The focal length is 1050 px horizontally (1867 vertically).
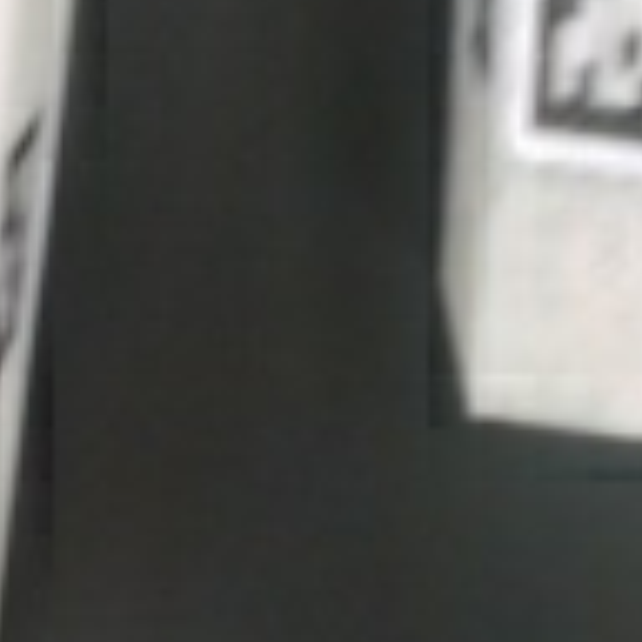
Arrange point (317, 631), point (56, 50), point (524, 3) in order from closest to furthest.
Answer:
point (524, 3)
point (56, 50)
point (317, 631)

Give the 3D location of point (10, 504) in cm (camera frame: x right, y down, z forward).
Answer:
(-4.7, 1.6, 16.3)

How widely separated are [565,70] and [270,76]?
1.82 inches

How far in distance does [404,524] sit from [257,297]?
31 mm

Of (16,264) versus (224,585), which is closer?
(16,264)

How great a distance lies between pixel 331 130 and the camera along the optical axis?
5.98 inches

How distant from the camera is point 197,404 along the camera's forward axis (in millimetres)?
160

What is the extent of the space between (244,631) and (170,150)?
0.147 ft

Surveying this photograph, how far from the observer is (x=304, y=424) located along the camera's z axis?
0.526 ft

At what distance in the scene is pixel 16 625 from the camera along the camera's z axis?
16.6 centimetres

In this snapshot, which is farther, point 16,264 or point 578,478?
point 578,478

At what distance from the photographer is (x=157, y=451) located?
16.1 cm

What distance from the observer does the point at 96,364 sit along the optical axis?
159 millimetres

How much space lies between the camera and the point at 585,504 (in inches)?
6.42

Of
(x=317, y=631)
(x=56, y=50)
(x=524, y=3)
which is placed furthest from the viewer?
(x=317, y=631)

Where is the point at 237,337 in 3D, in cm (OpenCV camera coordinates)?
(-1.2, 0.1, 15.8)

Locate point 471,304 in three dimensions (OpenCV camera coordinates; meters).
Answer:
(0.018, -0.001, 0.128)

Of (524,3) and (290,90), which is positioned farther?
(290,90)

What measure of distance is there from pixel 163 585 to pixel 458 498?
4.7cm

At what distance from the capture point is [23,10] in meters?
0.13

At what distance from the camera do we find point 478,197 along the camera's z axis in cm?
12.8

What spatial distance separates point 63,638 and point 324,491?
43 millimetres

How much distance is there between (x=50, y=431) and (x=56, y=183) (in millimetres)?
22
